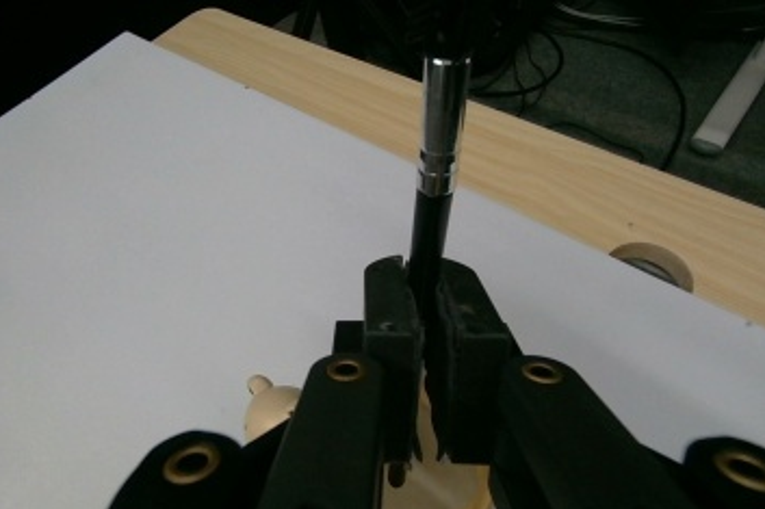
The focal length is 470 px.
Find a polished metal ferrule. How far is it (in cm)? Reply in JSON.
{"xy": [447, 72], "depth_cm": 6.7}
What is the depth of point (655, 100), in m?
1.14
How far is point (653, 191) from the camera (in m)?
0.31
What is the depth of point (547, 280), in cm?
27.0
